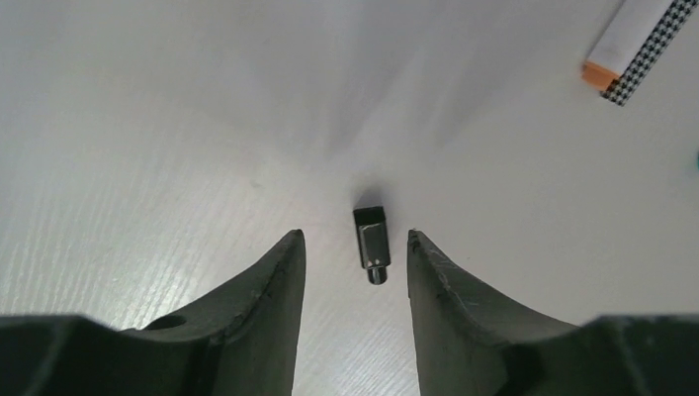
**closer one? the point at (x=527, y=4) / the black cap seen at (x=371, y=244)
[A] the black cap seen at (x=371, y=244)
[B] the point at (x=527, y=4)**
B

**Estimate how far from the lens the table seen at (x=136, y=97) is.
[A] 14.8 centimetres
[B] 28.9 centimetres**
A

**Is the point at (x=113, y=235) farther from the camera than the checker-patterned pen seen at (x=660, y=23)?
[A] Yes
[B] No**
A

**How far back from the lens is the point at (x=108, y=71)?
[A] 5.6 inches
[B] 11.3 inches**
A

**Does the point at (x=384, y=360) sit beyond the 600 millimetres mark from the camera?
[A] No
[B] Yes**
A

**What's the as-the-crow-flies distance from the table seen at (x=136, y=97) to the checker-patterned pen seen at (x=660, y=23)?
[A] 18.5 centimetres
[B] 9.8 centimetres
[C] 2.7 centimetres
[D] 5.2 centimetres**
A

